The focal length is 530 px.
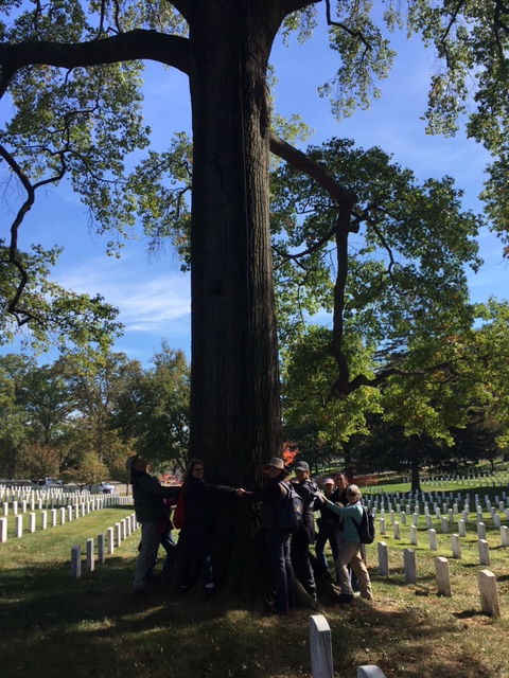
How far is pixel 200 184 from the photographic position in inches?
283

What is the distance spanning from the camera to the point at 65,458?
63406mm

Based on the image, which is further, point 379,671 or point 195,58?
point 195,58

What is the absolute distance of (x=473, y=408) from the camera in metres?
32.3

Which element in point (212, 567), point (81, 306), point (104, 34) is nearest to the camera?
point (212, 567)

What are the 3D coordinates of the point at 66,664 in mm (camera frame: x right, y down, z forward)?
(-1628, 2820, 4543)

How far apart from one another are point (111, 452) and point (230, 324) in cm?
5049

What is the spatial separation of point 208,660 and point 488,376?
16756mm

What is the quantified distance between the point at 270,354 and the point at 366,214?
8.21 m

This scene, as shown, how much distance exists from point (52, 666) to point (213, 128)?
21.1ft

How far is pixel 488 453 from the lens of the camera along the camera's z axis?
49.2m

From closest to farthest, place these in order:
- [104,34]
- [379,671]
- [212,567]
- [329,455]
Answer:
[379,671], [212,567], [104,34], [329,455]

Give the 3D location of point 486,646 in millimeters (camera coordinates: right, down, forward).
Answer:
(2312, 3074, 5242)

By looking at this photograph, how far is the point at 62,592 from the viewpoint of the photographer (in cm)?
705

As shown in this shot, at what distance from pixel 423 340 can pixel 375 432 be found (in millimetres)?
35442

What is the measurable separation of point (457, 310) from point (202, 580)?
1075cm

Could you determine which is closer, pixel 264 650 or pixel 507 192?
pixel 264 650

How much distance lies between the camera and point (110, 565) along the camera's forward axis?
9898 mm

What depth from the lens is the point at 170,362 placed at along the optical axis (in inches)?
1708

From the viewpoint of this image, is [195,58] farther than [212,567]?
Yes

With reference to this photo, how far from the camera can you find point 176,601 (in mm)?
5832

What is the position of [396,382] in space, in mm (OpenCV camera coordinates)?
(5087, 1581, 18875)

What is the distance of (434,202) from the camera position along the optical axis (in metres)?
13.5
